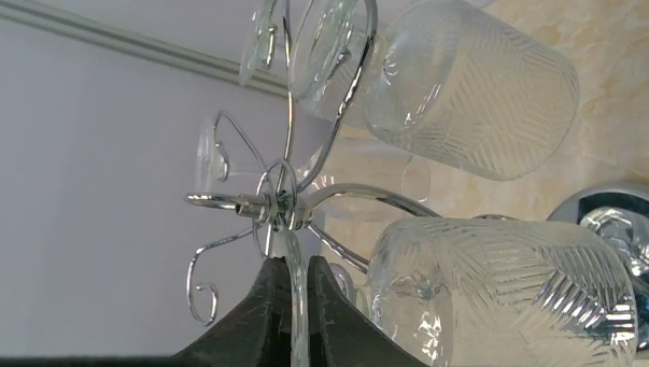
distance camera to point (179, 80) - 33 inches.
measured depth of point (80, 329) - 28 inches.
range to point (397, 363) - 3 inches.
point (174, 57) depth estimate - 32 inches.
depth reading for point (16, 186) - 27 inches.
